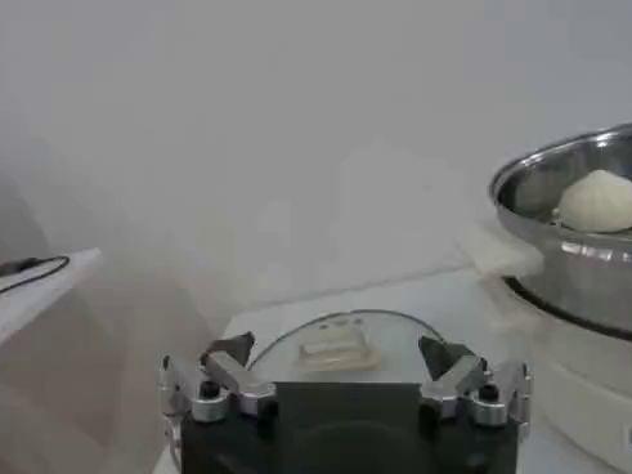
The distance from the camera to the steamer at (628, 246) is 24.9 cm.
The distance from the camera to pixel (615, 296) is 26.9 cm.
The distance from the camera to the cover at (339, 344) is 54.6 cm.
